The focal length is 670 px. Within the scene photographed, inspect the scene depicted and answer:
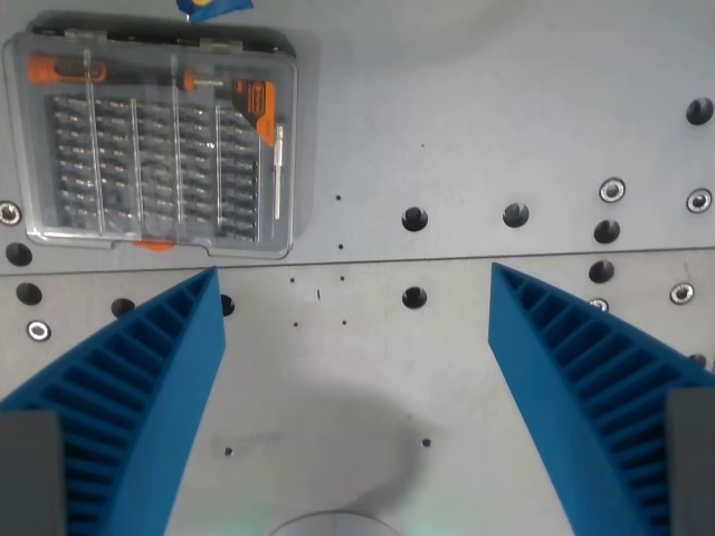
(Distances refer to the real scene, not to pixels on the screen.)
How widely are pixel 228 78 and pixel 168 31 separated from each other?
49 millimetres

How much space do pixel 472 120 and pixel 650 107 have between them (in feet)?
0.375

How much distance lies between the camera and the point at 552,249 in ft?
1.567

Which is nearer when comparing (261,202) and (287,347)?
(261,202)

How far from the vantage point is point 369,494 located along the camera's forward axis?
0.560 m

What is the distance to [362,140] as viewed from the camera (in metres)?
0.443

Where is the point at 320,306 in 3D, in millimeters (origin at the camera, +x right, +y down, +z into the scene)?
(-30, 23, 491)

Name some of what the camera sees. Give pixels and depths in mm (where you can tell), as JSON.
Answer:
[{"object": "grey counter", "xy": [503, 101], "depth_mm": 433}, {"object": "clear screwdriver bit case", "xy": [156, 139]}]

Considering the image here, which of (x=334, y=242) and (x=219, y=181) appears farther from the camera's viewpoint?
(x=334, y=242)

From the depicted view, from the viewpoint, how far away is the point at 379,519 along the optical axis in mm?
570

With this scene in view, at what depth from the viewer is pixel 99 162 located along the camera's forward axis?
426mm

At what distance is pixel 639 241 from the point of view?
47.7 cm

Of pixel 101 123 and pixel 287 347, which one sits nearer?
pixel 101 123

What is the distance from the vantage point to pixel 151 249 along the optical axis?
1.486ft

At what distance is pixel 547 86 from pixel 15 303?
392mm

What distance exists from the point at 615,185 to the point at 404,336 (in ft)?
0.591

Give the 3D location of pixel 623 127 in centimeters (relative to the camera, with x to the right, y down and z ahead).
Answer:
(17.1, -9.6, 44.3)

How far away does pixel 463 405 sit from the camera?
1.731 ft
